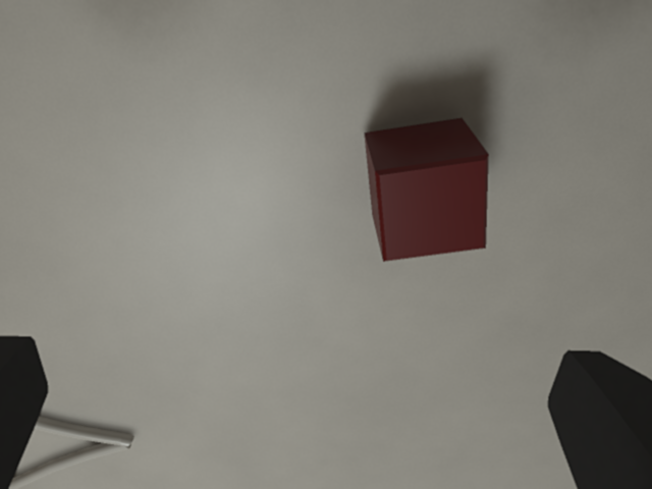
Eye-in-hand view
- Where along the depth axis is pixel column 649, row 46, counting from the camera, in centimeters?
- Approximately 15.9 centimeters.
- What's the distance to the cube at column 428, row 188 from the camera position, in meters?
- Approximately 0.147 meters.
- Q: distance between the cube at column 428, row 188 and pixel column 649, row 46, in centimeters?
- Approximately 7.5 centimeters.
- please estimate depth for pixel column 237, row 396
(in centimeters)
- Approximately 22.8 centimeters.
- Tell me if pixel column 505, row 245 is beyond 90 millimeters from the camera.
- Yep.
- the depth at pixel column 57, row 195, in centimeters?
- Approximately 17.4 centimeters.
